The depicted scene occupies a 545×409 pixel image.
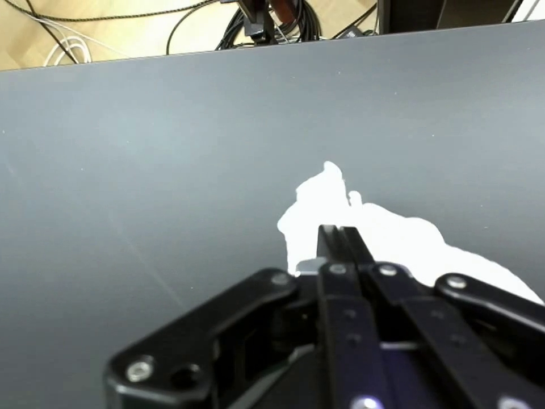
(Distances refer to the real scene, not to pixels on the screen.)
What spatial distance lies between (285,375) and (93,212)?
1.316 ft

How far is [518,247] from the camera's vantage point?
0.34 metres

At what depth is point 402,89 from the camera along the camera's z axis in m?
0.36

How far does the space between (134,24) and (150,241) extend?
1202 mm

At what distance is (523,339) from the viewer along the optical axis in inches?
4.13

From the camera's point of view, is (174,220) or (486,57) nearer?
(486,57)

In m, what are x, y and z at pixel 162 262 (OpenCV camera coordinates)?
(-0.111, 0.059, 0.416)

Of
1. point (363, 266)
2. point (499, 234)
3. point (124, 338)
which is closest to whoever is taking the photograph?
point (363, 266)

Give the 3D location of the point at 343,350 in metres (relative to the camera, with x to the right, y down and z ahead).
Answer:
(0.014, 0.030, 0.085)

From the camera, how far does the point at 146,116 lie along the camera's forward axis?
16.82 inches

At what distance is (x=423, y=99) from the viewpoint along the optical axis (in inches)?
14.19

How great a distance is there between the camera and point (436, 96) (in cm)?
35.8

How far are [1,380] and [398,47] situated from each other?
21.29 inches

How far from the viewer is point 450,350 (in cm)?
8.6

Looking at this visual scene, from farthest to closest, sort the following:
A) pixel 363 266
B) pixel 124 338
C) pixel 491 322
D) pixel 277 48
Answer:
pixel 124 338, pixel 277 48, pixel 363 266, pixel 491 322

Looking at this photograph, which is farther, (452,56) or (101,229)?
(101,229)

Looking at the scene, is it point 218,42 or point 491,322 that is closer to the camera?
point 491,322

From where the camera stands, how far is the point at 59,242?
1.470 ft

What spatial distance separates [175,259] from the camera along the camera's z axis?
1.355 ft

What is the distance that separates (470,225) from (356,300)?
0.928 ft

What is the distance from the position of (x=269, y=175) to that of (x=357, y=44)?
14.2 centimetres

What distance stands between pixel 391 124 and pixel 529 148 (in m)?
0.11

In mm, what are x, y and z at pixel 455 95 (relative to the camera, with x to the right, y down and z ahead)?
(153, -92, 354)
